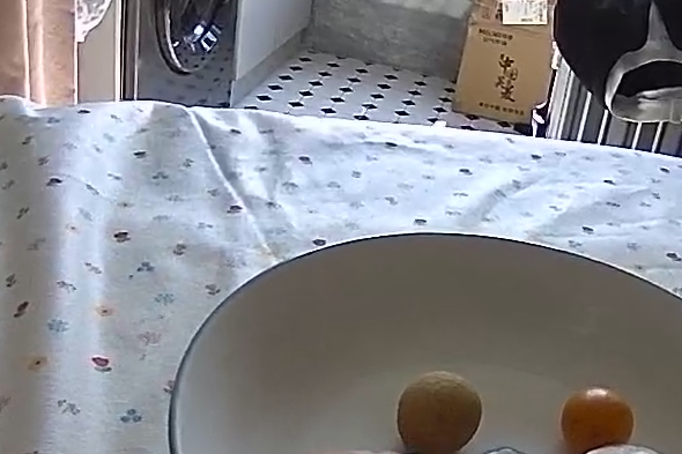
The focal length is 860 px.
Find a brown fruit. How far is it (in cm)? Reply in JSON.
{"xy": [436, 415], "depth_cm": 26.2}
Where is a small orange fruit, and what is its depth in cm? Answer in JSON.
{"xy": [597, 421], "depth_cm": 27.2}
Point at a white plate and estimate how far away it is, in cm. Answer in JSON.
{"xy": [302, 363], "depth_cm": 27.3}
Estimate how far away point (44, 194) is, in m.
0.352
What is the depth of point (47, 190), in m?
0.354
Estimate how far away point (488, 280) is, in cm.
31.6
